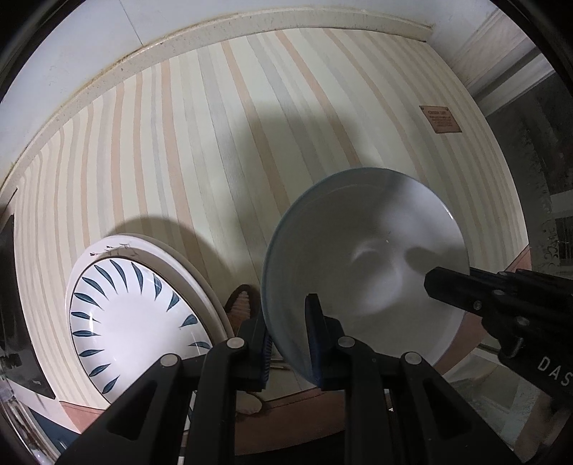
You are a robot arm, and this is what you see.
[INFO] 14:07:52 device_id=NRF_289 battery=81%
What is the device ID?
The device ID is NRF_289.

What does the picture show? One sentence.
A wrist camera looks down at a black gripper by a round grey container, with leaf-patterned white dishware to its left.

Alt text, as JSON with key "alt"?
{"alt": "A black gripper at a plain grey bowl, next to white dishes with a blue leaf pattern"}

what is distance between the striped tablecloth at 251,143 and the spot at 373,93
Approximately 17.9 centimeters.

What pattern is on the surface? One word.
Stripes

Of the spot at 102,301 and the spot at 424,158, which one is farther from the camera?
the spot at 424,158

